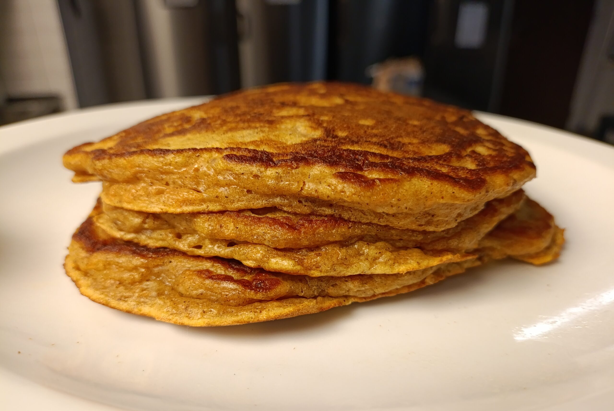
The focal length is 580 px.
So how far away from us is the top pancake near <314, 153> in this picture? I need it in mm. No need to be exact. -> roughly 141mm
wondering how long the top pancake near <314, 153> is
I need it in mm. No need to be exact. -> roughly 117mm
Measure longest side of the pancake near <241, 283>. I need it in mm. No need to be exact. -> roughly 117mm
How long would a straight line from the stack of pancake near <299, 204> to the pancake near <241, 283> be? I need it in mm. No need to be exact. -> roughly 23mm
